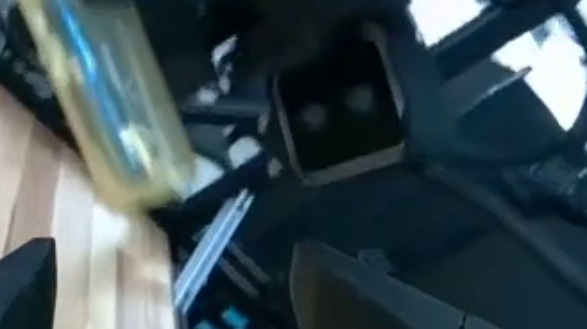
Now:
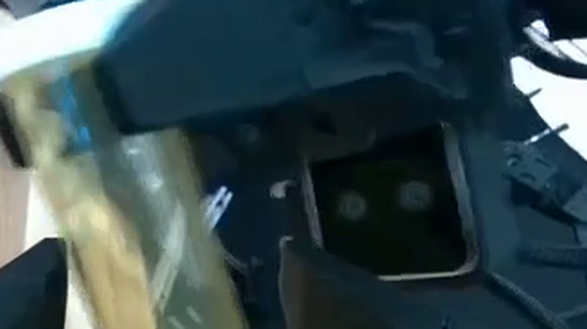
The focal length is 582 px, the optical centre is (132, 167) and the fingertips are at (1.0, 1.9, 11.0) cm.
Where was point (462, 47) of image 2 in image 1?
out of view
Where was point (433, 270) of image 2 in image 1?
[378, 149]
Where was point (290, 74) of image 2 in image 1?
out of view
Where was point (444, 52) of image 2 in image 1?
out of view
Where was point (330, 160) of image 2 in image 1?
[289, 71]
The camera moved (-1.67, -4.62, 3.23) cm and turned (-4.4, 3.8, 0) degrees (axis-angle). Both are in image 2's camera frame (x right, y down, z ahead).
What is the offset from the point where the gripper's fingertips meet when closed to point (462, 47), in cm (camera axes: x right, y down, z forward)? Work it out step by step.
Match in image 1: out of view, so can't triangulate
Depth by eye ≈ 12.9 cm
Right of the camera = (x − centre x) × depth / focal length = (462 − 132) × 12.9 / 582 = 7.3 cm
Down from the camera = (y − centre y) × depth / focal length = (47 − 167) × 12.9 / 582 = -2.7 cm
Offset = (right, down, depth) − fingertips = (7.3, -2.7, 12.9) − (1.0, 1.9, 11.0) = (6.3, -4.6, 1.9) cm
Between the fingers? no
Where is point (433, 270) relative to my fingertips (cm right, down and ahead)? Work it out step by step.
Match in image 1: (378, 149)
Lens distortion: small
With the camera's turn undone = (378, 149) rotated by (4.4, -3.8, 0) degrees = (335, 105)
Parallax in y = 105 − 270 = -165 px
Pixels from centre = 105 − 167 = -62 px
Depth = (focal length × move down − pixels from centre × move ahead) / parallax = (582 × (-4.62) − (-62) × 3.23) / (-165) = (-2688.84 − (-200.26)) / (-165) = -2488.58 / (-165) = 15.1 cm
Right of the camera = (x − centre x) × depth / focal length = (433 − 132) × 15.1 / 582 = 7.8 cm
Down from the camera = (y − centre y) × depth / focal length = (270 − 167) × 15.1 / 582 = 2.7 cm
Offset = (right, down, depth) − fingertips = (7.8, 2.7, 15.1) − (1.0, 1.9, 11.0) = (6.8, 0.8, 4.1) cm
Between the fingers? no
